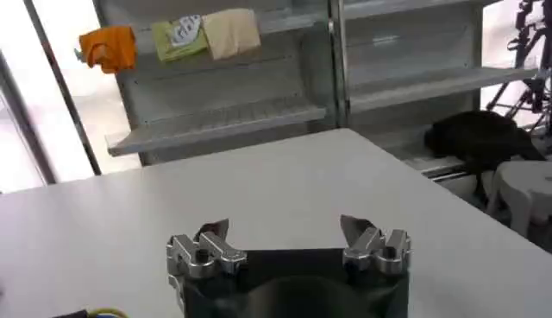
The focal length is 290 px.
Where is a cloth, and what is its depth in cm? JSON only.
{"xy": [230, 28], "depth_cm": 105.7}
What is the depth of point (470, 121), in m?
1.332
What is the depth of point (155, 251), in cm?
34.0
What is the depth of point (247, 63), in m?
1.454
